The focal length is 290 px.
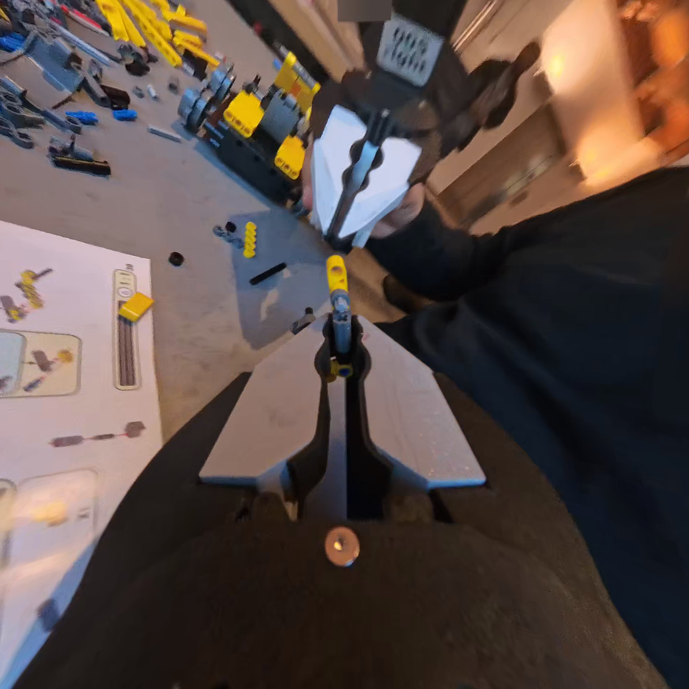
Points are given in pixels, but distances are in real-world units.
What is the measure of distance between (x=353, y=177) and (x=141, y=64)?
20.7cm

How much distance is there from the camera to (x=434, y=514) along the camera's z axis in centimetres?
6.0

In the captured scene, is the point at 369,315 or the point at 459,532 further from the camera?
the point at 369,315

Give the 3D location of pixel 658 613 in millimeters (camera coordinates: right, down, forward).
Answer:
(148, 127, 136)

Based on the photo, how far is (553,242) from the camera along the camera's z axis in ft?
0.92

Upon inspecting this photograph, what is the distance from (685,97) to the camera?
3.39 metres

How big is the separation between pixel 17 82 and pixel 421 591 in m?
0.29

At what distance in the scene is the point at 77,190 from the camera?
0.16m

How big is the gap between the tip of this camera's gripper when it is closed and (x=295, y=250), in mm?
155

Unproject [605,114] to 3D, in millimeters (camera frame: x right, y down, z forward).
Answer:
(3647, -3215, 4038)

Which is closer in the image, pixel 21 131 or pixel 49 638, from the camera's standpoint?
pixel 49 638

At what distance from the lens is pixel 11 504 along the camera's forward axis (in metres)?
0.09

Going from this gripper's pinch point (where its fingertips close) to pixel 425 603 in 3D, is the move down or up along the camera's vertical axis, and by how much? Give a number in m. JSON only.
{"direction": "down", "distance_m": 0.054}

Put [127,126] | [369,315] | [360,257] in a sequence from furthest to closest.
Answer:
[360,257] > [369,315] > [127,126]

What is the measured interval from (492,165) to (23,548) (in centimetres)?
620.1

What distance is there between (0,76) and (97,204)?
2.74 inches

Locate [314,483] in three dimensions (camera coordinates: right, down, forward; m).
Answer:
(-0.008, 0.037, 0.076)

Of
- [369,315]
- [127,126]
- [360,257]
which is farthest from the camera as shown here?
[360,257]

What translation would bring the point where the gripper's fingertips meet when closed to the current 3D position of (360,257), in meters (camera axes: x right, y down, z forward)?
(0.025, -0.123, 0.304)

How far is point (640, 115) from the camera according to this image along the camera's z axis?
12.791 ft

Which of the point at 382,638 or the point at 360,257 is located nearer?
the point at 382,638

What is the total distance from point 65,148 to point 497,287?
0.33 meters

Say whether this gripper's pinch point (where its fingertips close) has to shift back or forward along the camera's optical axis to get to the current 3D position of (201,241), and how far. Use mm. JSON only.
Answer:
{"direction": "forward", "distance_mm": 49}

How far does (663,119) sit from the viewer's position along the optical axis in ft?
12.23

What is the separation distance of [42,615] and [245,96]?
0.35 metres

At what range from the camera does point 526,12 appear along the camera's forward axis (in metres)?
4.09

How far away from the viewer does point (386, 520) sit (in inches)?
8.00
